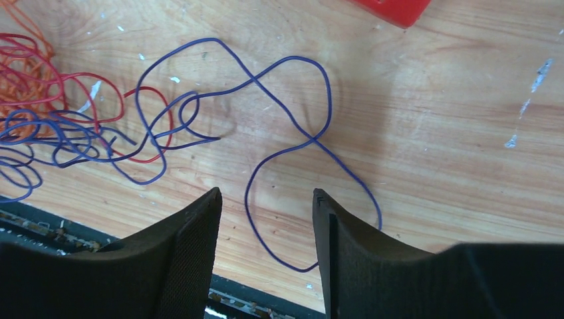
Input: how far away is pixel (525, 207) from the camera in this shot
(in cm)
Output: Approximately 14.9 cm
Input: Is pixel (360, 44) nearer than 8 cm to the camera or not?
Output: No
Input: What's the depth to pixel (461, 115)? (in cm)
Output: Approximately 14.4 cm
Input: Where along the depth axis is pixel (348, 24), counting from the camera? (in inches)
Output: Approximately 5.7 in
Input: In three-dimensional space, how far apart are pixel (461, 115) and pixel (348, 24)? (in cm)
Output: Approximately 7.3 cm
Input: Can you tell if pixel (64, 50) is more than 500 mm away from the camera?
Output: No
